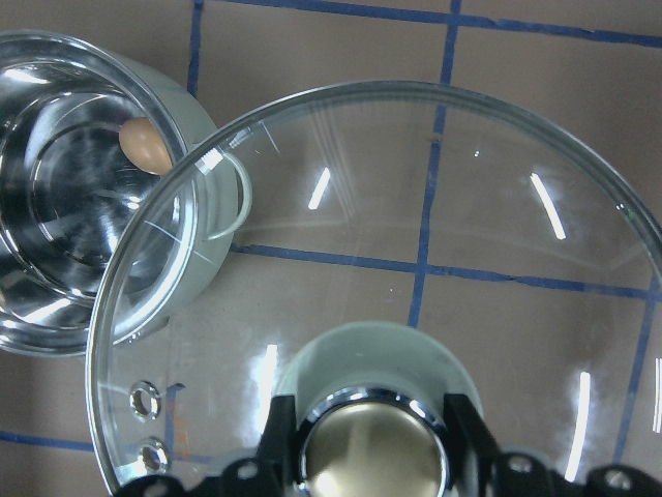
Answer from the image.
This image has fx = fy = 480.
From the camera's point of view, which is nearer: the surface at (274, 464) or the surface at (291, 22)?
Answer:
The surface at (274, 464)
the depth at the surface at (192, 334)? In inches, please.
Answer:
19.4 inches
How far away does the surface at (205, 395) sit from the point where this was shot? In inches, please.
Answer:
19.4 inches
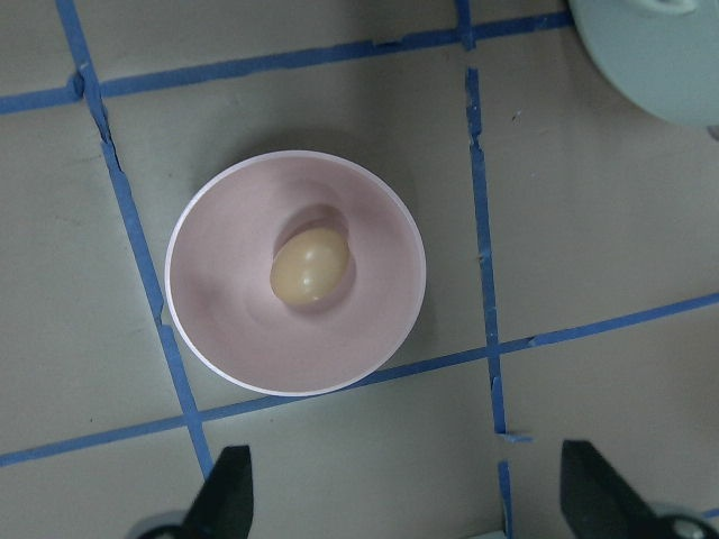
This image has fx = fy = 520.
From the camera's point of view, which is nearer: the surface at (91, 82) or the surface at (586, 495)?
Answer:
The surface at (586, 495)
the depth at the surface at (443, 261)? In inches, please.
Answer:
15.3 inches
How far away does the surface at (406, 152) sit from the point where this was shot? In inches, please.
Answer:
14.1 inches
